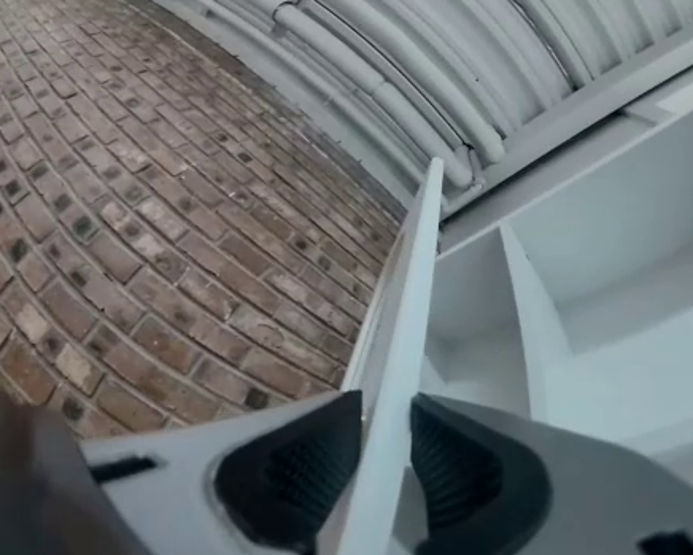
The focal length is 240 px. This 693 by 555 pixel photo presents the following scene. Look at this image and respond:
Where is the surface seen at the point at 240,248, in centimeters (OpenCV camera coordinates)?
(-22.7, -6.0, 51.1)

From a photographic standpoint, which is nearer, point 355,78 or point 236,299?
point 236,299

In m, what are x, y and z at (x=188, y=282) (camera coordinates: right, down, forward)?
(-0.293, 0.008, 0.422)

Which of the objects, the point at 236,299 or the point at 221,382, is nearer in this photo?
the point at 221,382

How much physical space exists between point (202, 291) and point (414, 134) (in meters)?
0.792

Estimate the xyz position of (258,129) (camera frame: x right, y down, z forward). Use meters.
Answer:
(-0.287, -0.452, 0.681)

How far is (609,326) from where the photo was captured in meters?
0.248

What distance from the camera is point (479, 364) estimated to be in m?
0.437

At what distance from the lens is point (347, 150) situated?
92.8cm

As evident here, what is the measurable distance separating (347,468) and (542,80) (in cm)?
143.6

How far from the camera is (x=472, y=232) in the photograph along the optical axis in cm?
92.8

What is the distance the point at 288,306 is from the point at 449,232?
88.6cm

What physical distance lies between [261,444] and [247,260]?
0.485m

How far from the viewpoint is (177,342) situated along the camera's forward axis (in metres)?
0.372

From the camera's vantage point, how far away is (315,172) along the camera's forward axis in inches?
29.70

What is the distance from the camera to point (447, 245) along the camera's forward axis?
1.033 m

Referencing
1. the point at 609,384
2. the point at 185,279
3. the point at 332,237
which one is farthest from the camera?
the point at 332,237

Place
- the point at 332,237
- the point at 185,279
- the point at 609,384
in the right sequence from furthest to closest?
the point at 332,237
the point at 185,279
the point at 609,384

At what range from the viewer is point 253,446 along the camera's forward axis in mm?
68

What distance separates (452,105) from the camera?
643 millimetres

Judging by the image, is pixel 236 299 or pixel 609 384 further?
pixel 236 299

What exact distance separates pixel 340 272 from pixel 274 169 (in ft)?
1.149

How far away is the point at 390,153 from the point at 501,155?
0.419 meters
